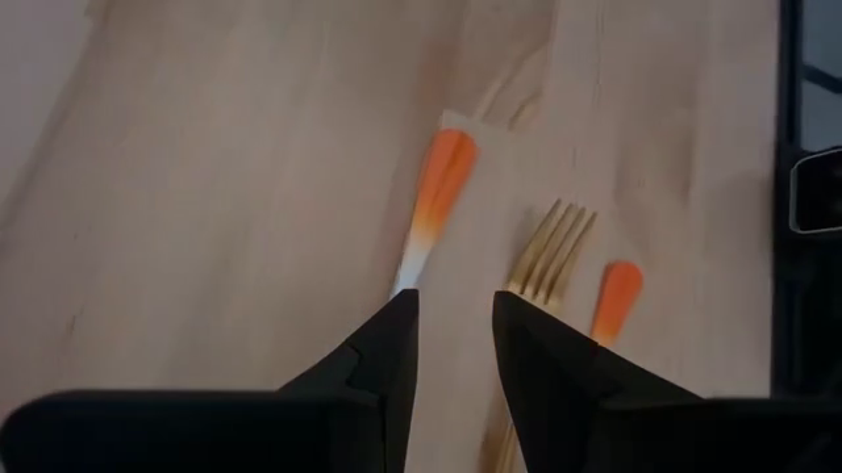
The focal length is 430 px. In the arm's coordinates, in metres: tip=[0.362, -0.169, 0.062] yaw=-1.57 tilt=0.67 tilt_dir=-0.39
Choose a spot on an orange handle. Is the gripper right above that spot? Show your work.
Orange handle: at (441, 184)
Spot straight below the gripper: (402, 328)
Offset right in the image ≈ 0.015 m
Offset up in the image ≈ 0.061 m
Image right, in the arm's axes = (cos(yaw), sin(yaw)) = (cos(-1.57), sin(-1.57)) = (0.001, -1.000)
Image up, in the arm's axes = (-sin(yaw), cos(yaw)) = (1.000, 0.001)
Move = offset right * image right + offset up * image up = 0.015 * (0.001, -1.000) + 0.061 * (1.000, 0.001) = (0.061, -0.015) m
New position = tip + move = (0.362, -0.169) + (0.061, -0.015) = (0.423, -0.184) m
Distance to move = sqrt(0.061^2 + (-0.015)^2) = 0.063 m
Lined up (within 0.02 m)? 0.063 >= 0.02, so no
